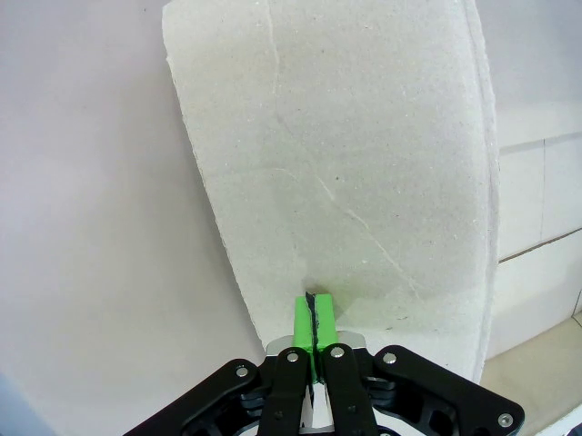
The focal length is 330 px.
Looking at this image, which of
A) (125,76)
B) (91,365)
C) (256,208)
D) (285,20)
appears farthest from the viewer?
(91,365)

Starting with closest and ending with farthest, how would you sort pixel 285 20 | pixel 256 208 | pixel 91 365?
pixel 285 20, pixel 256 208, pixel 91 365

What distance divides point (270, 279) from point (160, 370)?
17.0cm

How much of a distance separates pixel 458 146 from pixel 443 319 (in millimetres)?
83

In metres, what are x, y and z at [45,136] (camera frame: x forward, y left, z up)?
(0.175, 0.166, 0.058)

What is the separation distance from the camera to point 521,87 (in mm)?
178

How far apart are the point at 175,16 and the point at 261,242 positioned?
108mm

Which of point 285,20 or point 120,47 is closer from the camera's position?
point 285,20

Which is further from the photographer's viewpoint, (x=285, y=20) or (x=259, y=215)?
(x=259, y=215)

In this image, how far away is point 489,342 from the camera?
0.854ft

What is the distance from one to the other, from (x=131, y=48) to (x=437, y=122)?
17.1 centimetres

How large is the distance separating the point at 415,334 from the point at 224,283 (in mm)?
129

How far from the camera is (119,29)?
15.6 cm

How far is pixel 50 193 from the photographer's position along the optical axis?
0.19m

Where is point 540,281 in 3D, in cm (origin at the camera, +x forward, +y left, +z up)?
(24.1, -23.4, -5.6)

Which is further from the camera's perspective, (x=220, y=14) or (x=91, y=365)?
(x=91, y=365)

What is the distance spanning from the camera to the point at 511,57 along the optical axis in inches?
6.70

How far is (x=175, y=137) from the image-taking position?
0.601 ft

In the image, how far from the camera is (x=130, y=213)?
0.20 m

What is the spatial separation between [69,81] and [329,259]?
0.628 feet

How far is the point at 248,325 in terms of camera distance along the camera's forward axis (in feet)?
0.77

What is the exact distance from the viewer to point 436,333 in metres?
0.15

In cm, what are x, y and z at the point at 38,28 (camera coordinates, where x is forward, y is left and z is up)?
(14.6, 17.0, 13.1)
